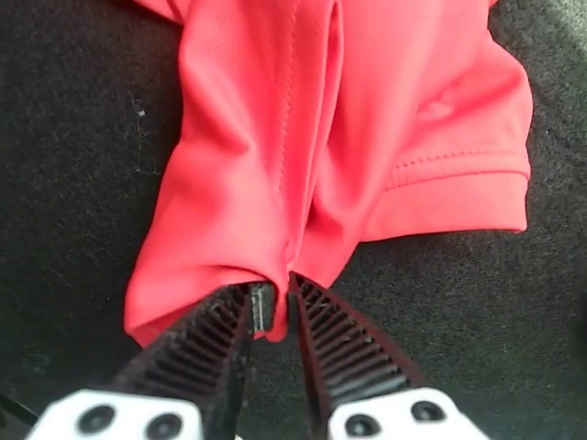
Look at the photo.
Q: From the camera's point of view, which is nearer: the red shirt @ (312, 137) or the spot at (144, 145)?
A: The red shirt @ (312, 137).
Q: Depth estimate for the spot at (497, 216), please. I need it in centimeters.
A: 14.6 centimeters.
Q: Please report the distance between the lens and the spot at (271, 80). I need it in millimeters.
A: 136 millimeters.
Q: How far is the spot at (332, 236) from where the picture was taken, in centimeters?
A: 15.1 centimeters.
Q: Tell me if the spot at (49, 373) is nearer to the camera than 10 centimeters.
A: No.
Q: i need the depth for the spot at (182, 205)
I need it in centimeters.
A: 14.0 centimeters.
